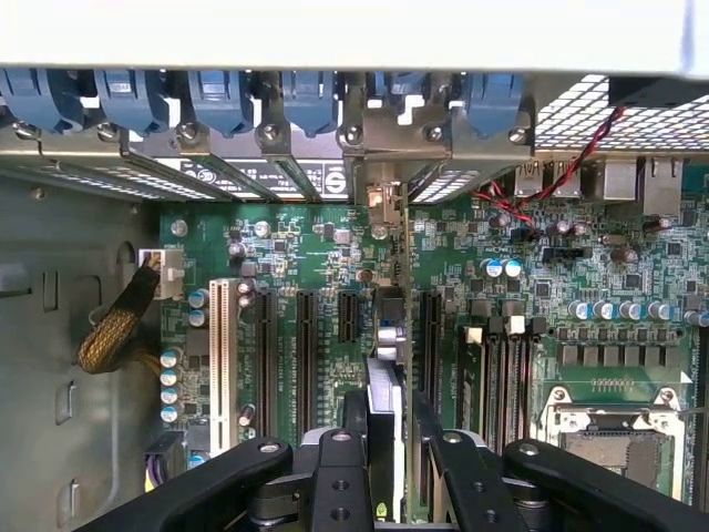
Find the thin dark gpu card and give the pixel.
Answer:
(386, 382)

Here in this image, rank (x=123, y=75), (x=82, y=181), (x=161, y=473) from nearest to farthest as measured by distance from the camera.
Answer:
(x=123, y=75) < (x=82, y=181) < (x=161, y=473)

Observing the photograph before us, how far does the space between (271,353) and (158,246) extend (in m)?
0.083

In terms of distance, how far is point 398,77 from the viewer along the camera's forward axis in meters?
0.097

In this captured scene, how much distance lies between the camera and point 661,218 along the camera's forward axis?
20.6cm

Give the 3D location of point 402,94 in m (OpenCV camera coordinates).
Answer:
(0.012, -0.042, 0.104)

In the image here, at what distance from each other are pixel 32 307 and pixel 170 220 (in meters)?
0.085

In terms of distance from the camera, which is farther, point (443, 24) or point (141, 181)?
point (141, 181)

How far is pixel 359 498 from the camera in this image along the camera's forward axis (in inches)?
3.08

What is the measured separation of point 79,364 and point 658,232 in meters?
0.271

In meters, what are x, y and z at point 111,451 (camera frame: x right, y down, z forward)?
(-0.106, 0.079, 0.190)

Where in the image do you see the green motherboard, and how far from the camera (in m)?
(497,288), 0.219 m

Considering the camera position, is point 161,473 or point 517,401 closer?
point 161,473

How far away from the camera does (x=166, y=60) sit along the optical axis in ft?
0.214

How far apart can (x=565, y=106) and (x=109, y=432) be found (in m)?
0.214

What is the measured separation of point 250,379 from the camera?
0.220 m

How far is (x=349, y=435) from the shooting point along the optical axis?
10.8 cm

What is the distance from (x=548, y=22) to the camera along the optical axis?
6.5cm

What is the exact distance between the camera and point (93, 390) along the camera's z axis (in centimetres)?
17.7
